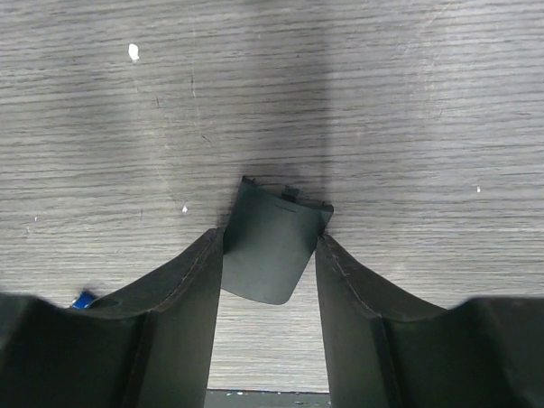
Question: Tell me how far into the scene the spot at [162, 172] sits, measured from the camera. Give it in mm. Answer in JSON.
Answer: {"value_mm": 141}

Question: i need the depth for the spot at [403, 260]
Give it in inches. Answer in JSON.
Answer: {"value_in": 6.0}

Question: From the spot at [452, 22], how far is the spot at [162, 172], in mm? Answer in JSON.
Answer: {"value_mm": 113}

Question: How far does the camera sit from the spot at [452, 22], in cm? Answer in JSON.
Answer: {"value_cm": 10.5}

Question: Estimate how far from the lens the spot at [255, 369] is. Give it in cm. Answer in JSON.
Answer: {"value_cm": 20.1}

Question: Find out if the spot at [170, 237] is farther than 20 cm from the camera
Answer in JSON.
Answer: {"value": false}

